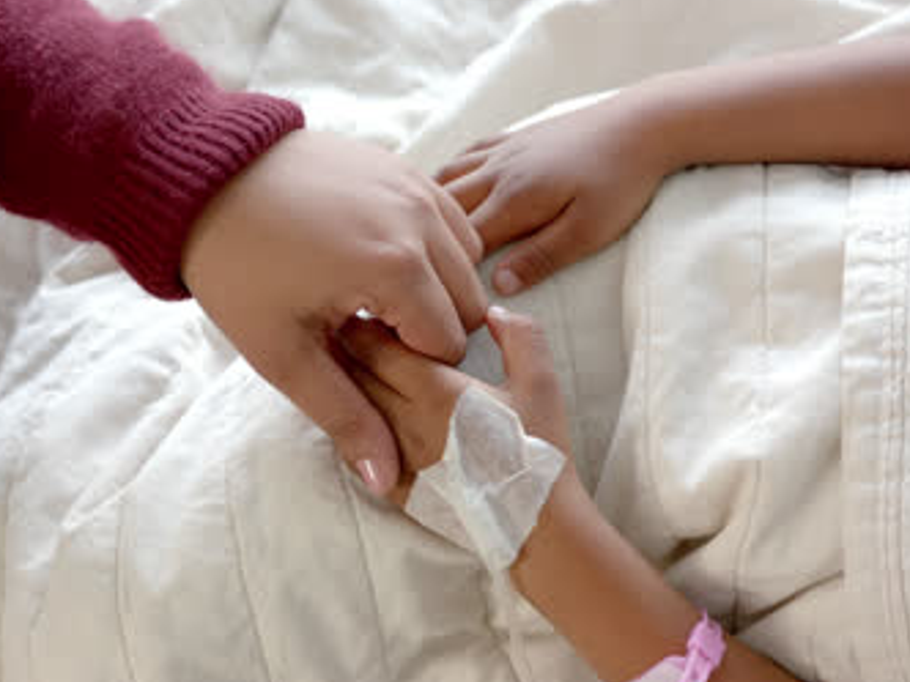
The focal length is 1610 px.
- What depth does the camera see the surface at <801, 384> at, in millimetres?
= 660
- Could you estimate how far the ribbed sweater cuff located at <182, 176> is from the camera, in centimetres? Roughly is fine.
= 65
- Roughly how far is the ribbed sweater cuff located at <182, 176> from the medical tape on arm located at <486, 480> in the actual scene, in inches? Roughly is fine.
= 7
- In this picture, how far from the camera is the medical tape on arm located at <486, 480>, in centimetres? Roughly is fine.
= 66
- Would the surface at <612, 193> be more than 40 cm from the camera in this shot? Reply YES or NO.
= YES
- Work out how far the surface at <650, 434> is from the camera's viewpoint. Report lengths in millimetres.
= 676
